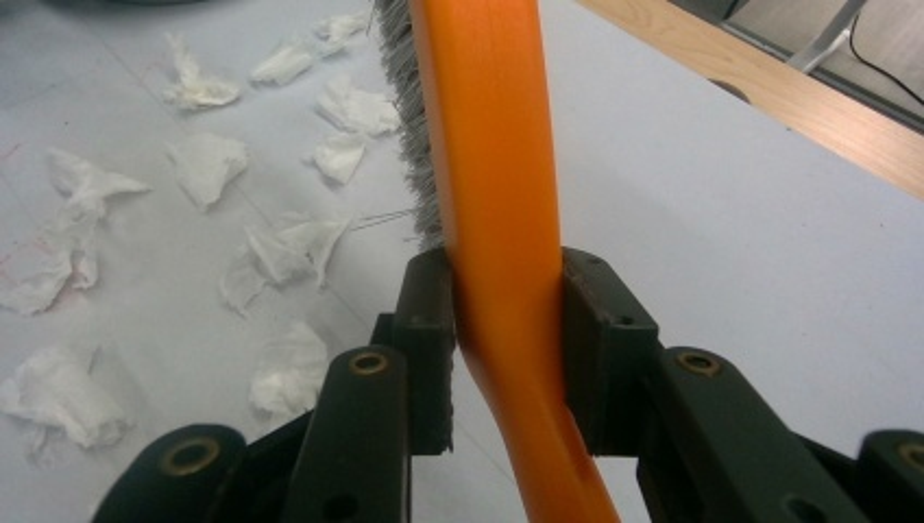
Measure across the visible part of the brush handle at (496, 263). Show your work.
Actual size ≈ 2.1 cm
Endpoints: (455, 270), (561, 254)
Apparent size = √((561 − 455)² + (270 − 254)²) = 107 px
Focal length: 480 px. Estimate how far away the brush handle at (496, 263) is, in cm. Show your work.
Distance = focal length × actual size ÷ apparent size = 480 × 2.1 ÷ 107 = 9.4 cm
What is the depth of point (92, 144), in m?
0.281
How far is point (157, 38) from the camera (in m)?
0.333
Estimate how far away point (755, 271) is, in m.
0.257
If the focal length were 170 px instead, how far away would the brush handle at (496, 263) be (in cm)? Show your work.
Distance = focal length × actual size ÷ apparent size = 170 × 2.1 ÷ 107 = 3.3 cm
